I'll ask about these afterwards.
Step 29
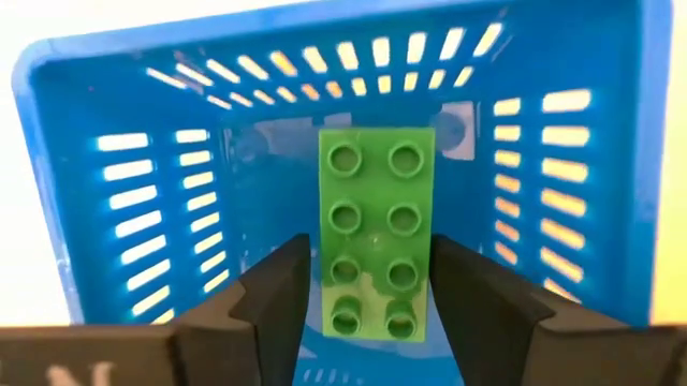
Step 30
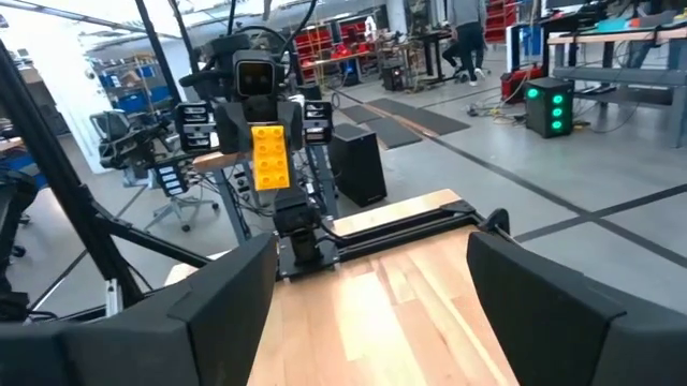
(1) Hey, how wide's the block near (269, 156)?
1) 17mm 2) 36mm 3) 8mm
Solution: 2
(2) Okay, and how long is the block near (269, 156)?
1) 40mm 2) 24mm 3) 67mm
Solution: 3
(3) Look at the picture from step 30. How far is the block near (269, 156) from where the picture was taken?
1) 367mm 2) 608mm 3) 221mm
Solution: 1
